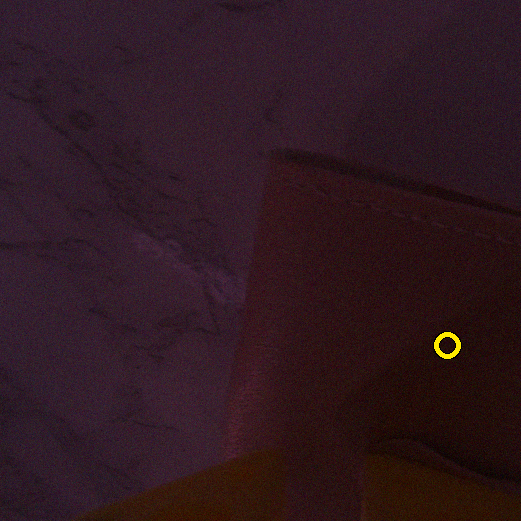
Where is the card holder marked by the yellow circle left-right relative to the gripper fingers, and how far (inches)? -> Right by 0.7 in.
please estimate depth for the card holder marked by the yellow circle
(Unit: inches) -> 3.0 in.
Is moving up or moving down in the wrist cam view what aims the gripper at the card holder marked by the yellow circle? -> Up.
